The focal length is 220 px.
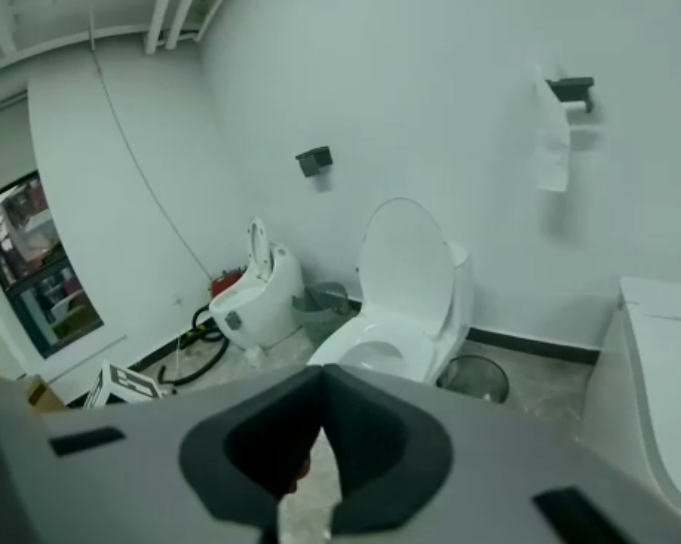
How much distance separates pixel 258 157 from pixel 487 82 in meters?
1.49

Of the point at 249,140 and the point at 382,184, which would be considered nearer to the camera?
the point at 382,184

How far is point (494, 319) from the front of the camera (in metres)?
0.98

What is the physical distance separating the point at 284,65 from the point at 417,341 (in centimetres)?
152.5

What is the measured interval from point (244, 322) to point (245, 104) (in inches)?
60.73

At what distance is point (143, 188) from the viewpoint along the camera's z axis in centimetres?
130.4

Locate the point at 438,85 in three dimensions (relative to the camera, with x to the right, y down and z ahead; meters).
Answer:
(0.383, -0.691, 0.651)

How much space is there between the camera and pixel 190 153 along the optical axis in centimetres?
150.9

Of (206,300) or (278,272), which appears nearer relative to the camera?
(278,272)

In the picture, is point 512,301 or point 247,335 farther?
point 247,335

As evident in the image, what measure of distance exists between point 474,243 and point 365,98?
801 mm

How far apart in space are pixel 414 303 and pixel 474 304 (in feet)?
1.58

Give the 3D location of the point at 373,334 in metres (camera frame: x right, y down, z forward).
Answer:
(0.118, 0.224, 0.794)

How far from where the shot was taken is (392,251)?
2.535 ft

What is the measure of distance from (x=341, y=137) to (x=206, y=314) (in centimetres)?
175.0

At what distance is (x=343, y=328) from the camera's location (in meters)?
0.83

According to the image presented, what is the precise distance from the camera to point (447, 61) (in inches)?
22.82

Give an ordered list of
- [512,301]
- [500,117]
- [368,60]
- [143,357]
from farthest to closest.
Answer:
[143,357]
[512,301]
[368,60]
[500,117]

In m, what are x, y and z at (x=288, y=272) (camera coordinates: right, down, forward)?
(-0.334, 0.002, 1.418)

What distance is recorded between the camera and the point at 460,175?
2.601 feet

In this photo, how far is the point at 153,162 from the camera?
1.32m

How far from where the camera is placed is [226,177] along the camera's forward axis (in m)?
1.77

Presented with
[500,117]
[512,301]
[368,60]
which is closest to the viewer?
[500,117]
